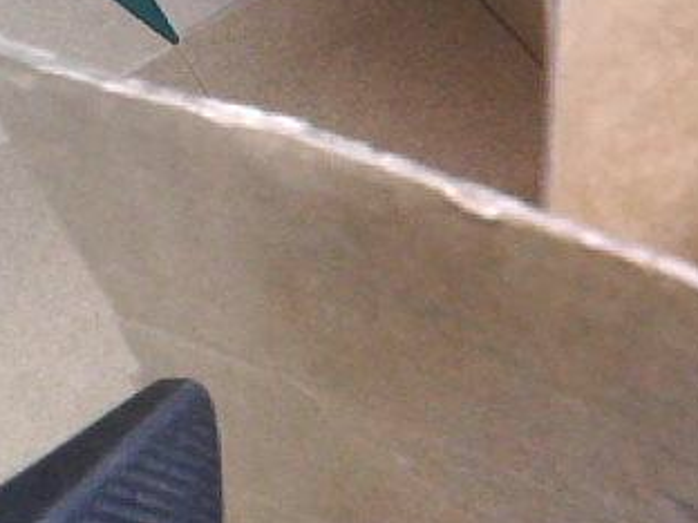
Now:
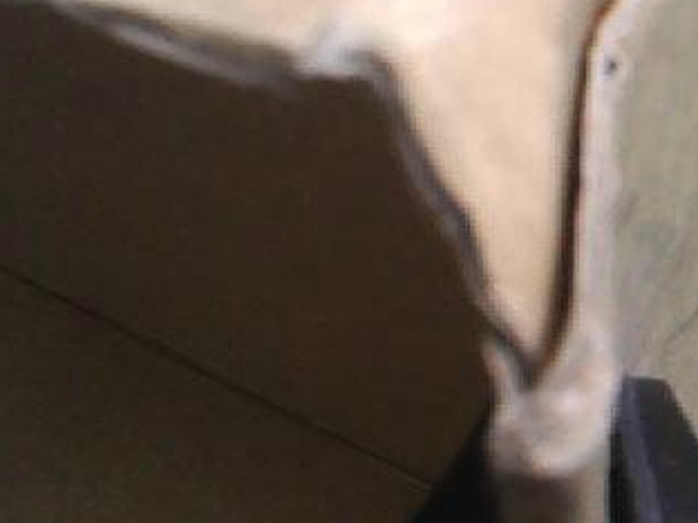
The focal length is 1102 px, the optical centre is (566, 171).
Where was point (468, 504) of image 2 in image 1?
on the gripper
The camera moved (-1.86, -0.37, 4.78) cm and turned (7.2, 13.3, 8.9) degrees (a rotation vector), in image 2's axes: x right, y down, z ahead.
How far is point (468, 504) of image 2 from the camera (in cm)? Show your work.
Match in image 1: it moves with the camera, so can't triangulate
Depth ≈ 9.2 cm
